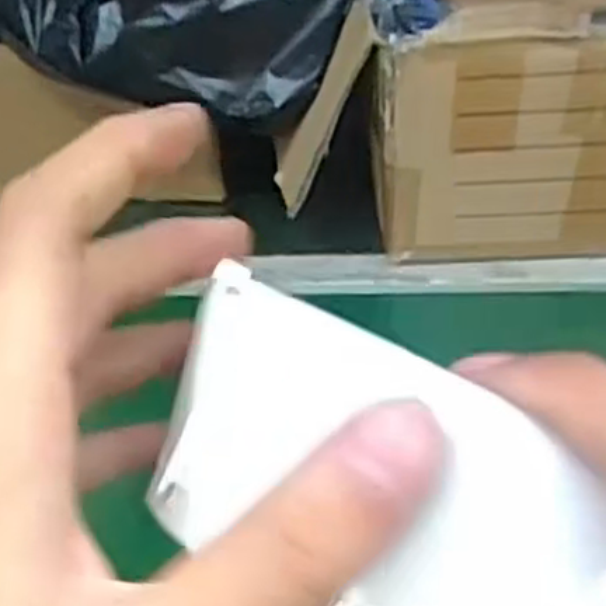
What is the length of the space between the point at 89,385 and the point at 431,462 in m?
0.10

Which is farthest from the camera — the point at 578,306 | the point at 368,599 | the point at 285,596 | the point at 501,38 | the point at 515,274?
the point at 578,306

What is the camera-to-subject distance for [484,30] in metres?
0.66

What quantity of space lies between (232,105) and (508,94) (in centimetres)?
19.6

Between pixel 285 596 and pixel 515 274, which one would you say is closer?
pixel 285 596

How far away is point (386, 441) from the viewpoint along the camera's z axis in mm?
153

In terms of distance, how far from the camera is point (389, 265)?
75.3 centimetres

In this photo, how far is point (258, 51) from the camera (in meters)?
0.76

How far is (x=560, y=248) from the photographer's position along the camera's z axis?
75.9 cm

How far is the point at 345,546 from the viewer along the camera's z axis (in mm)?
150

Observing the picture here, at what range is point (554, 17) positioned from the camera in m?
0.67

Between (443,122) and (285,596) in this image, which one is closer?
(285,596)

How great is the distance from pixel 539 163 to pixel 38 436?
0.61 metres

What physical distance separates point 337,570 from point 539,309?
2.370 ft

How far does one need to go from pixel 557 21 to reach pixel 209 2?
0.759ft

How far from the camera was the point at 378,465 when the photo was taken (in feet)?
0.50

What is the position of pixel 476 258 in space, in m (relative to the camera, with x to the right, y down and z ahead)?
(0.124, -0.031, 0.756)

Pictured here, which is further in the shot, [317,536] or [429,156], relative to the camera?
[429,156]

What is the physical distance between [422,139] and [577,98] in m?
0.10

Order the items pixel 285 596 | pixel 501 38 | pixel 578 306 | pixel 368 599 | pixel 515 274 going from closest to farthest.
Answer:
pixel 285 596, pixel 368 599, pixel 501 38, pixel 515 274, pixel 578 306

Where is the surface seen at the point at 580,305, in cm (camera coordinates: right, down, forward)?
(21.8, 0.3, 83.5)

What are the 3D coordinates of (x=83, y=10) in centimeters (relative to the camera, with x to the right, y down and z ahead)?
(-15.4, -20.3, 72.1)

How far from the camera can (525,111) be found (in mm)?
708
